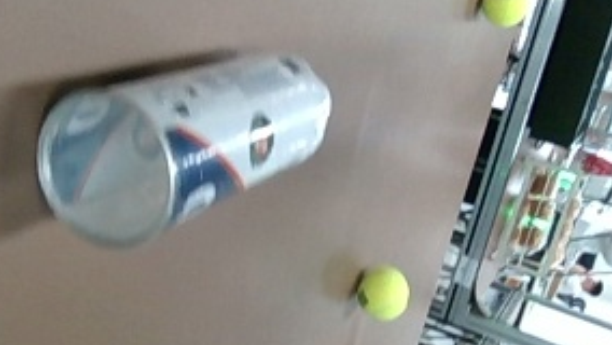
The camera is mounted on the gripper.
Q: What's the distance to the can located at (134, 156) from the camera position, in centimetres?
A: About 39.2 centimetres from the camera.
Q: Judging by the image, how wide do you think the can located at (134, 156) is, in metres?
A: It's about 0.072 metres across.
